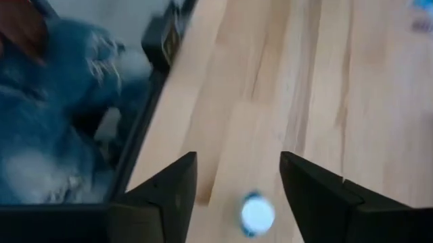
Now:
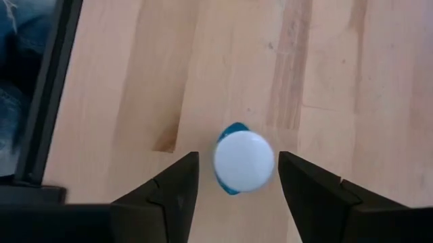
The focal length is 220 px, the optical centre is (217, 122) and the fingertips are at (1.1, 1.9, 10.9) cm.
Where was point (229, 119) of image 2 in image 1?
[249, 186]
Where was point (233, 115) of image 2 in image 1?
[251, 184]
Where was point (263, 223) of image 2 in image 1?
out of view
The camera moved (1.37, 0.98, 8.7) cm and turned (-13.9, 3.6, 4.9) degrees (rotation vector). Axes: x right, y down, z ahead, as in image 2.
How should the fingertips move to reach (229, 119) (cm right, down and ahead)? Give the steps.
Same point in image 1: (249, 186)
Lens distortion: small
Corrected for the turn = (249, 186) rotated by (13.9, -3.6, -4.9) degrees = (237, 128)
Shift in y = 128 − 119 = 9 px, too small to triangulate
Depth ≈ 17.8 cm
Right of the camera = (x − centre x) × depth ÷ focal length = (229 − 217) × 17.8 ÷ 220 = 1.0 cm
Down from the camera = (y − centre y) × depth ÷ focal length = (119 − 122) × 17.8 ÷ 220 = -0.2 cm
From the fingertips = (right, down, depth) − fingertips = (1.0, -0.2, 17.8) − (1.1, 1.9, 10.9) = (-0.1, -2.1, 6.9) cm
If I closed now, would that point be between the fingertips? no
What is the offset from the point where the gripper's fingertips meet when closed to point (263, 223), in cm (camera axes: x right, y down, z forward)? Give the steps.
Same point in image 1: out of view, so can't triangulate
Depth ≈ 17.2 cm
Right of the camera = (x − centre x) × depth ÷ focal length = (263 − 217) × 17.2 ÷ 220 = 3.6 cm
Down from the camera = (y − centre y) × depth ÷ focal length = (223 − 122) × 17.2 ÷ 220 = 7.9 cm
From the fingertips = (right, down, depth) − fingertips = (3.6, 7.9, 17.2) − (1.1, 1.9, 10.9) = (2.5, 6.0, 6.3) cm
If I closed now, would that point be between the fingertips? no
